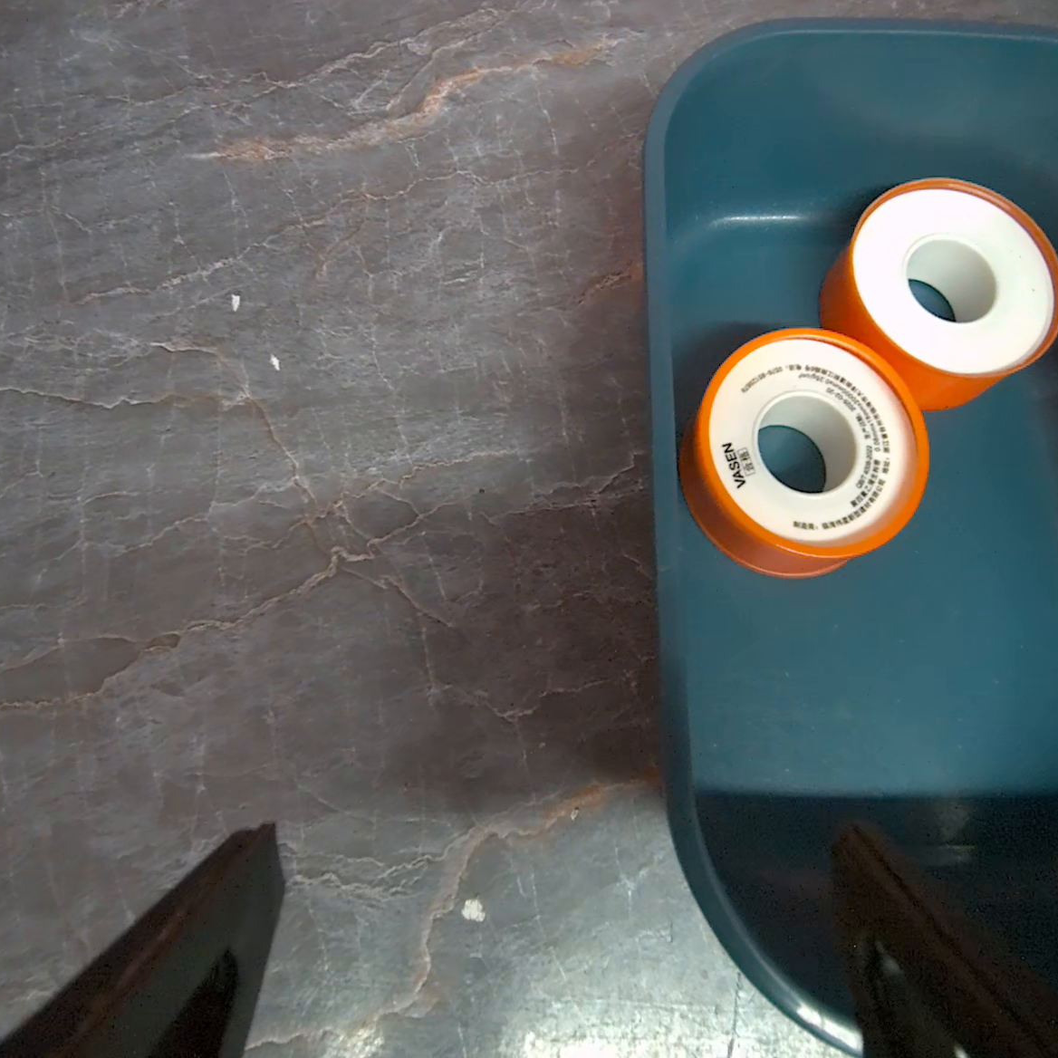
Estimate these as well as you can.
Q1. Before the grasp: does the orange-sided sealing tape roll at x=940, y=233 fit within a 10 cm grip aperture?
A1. Yes.

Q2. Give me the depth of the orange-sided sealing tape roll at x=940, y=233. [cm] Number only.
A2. 20.6

